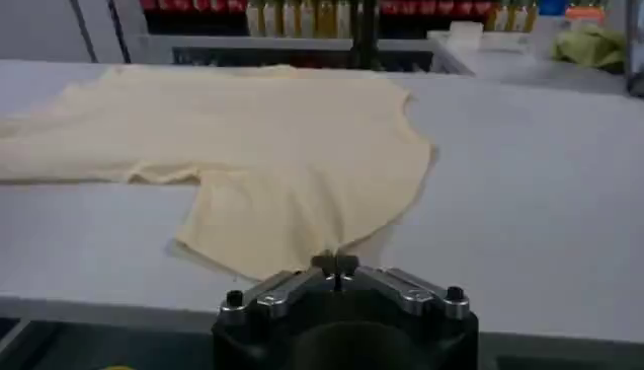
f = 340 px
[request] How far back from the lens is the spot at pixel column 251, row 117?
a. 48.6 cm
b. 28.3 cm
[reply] a. 48.6 cm
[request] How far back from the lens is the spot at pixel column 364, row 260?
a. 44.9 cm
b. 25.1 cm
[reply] b. 25.1 cm
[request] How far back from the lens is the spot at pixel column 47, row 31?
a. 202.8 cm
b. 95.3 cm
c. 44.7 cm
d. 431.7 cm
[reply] a. 202.8 cm
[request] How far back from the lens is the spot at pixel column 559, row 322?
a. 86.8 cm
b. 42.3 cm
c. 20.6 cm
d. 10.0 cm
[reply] c. 20.6 cm
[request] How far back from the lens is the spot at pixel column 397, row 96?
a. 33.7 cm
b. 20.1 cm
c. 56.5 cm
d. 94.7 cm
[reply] c. 56.5 cm
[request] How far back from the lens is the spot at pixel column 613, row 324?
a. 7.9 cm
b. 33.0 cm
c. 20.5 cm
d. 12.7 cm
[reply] c. 20.5 cm
